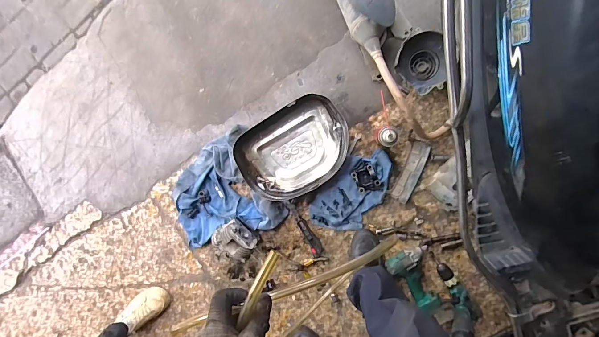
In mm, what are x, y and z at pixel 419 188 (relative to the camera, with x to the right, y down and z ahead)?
(399, 67, 1078)

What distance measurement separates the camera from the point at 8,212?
1361 millimetres

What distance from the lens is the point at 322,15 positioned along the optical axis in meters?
1.081

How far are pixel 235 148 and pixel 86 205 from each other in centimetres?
65.9

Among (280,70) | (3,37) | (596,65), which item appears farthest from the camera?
(3,37)

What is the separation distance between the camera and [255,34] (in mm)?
1129

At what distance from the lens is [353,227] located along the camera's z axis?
1.113 meters

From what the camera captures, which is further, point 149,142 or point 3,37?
point 3,37

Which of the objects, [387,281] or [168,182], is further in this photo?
[168,182]

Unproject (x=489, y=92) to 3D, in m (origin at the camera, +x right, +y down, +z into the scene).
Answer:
(0.293, -0.118, 0.502)

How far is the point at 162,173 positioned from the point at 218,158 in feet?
0.789

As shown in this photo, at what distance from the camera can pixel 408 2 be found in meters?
1.059

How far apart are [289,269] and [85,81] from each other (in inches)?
43.65

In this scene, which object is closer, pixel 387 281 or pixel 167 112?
pixel 387 281

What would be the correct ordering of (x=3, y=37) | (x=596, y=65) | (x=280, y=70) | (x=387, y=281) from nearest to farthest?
(x=596, y=65) < (x=387, y=281) < (x=280, y=70) < (x=3, y=37)

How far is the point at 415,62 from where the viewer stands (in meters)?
1.023

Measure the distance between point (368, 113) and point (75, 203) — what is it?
3.768ft

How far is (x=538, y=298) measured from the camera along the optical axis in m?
0.737

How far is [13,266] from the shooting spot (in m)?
1.332

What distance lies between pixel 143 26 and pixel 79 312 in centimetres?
116.3

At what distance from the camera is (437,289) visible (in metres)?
1.100

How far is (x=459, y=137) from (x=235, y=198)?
2.530 ft

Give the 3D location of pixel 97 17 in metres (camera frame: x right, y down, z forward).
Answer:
(-0.849, -0.634, 1.363)
